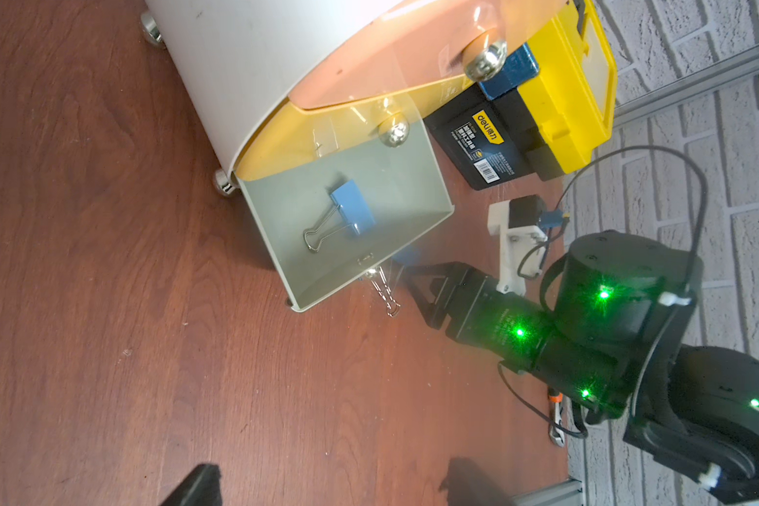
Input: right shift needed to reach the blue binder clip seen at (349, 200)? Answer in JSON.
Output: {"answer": true}
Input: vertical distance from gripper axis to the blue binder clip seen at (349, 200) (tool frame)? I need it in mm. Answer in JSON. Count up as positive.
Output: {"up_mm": 5}
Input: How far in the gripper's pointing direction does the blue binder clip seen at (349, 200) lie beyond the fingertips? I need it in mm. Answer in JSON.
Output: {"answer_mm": 286}
